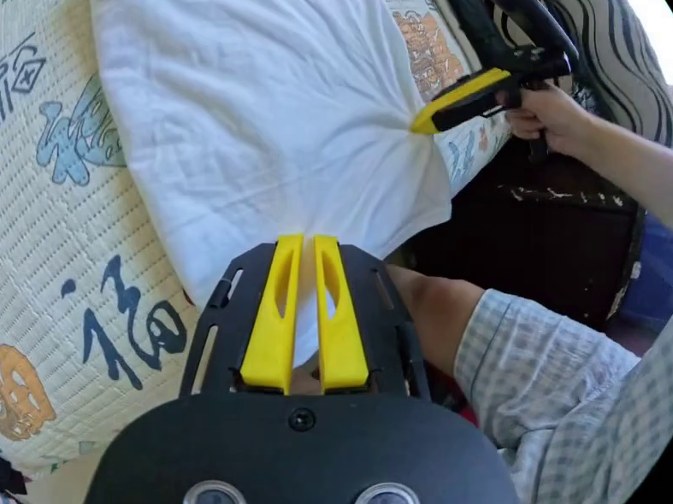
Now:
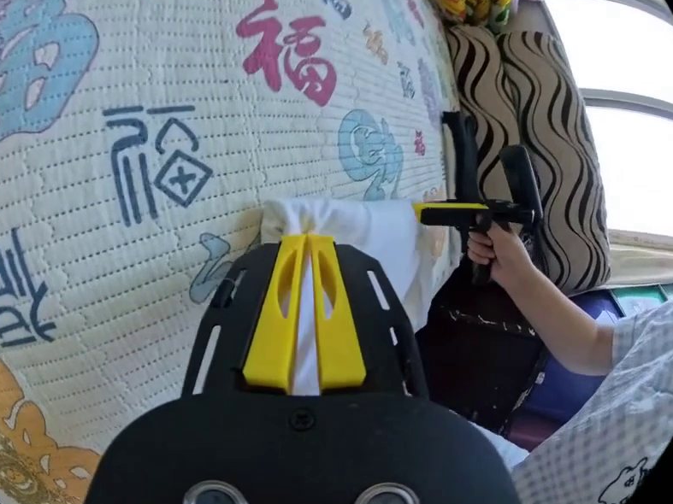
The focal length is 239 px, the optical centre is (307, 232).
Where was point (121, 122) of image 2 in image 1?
moved
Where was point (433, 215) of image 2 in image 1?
moved
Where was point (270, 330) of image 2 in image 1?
moved
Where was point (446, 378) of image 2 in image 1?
[524, 278]
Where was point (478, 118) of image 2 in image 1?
out of view
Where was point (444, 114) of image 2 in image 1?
out of view
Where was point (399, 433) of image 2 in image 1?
on the gripper
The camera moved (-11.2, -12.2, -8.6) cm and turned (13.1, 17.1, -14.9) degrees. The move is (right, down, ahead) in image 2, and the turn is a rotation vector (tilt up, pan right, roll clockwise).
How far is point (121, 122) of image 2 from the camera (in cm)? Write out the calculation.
In image 1: it moved, so can't triangulate
Estimated depth ≈ 9.8 cm
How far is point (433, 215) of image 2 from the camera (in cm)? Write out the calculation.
In image 1: it moved, so can't triangulate
Estimated depth ≈ 28.2 cm
